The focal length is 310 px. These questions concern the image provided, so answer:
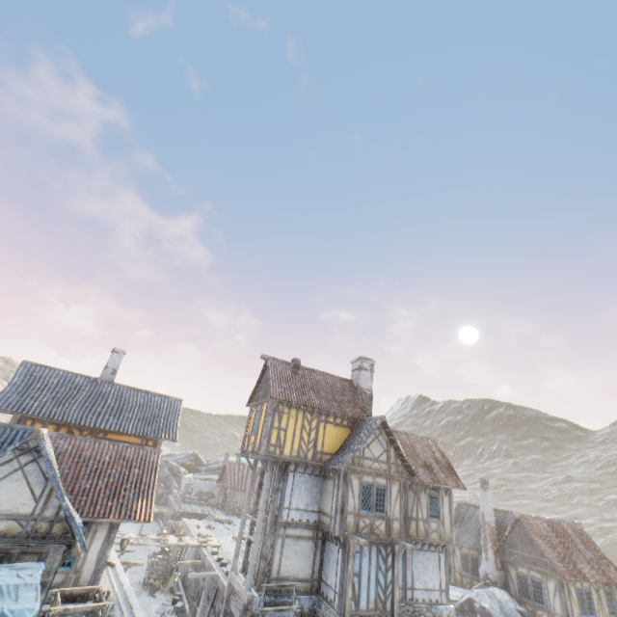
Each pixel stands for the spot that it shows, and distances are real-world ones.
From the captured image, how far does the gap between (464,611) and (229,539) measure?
63.3ft

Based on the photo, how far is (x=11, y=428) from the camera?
1120 centimetres

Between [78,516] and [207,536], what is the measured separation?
1883cm

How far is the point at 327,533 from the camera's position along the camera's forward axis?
53.9ft

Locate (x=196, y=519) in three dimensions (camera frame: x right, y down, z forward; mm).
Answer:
(-12572, 23578, 34531)

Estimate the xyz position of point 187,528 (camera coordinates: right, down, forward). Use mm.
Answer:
(-11870, 21612, 30266)

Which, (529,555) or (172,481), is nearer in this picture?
(529,555)

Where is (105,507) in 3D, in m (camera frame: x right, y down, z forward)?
(-9.25, 9.07, 14.06)

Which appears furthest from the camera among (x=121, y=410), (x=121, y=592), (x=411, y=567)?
(x=121, y=410)

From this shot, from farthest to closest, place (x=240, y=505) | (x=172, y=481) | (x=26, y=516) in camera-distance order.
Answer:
(x=172, y=481) > (x=240, y=505) > (x=26, y=516)

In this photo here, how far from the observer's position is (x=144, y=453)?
1712 cm

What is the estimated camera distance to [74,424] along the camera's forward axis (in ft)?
59.3

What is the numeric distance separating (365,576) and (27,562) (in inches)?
549

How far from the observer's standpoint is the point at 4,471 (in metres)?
9.34

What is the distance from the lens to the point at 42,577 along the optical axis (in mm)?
9016

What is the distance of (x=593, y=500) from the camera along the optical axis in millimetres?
61531

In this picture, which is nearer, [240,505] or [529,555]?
[529,555]

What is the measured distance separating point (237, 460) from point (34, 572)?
937 centimetres

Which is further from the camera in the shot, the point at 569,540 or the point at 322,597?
the point at 569,540

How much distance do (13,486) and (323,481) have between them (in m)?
14.0

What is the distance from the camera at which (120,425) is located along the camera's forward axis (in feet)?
64.5

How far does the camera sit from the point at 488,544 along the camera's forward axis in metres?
23.3

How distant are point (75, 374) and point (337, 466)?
18.2 m
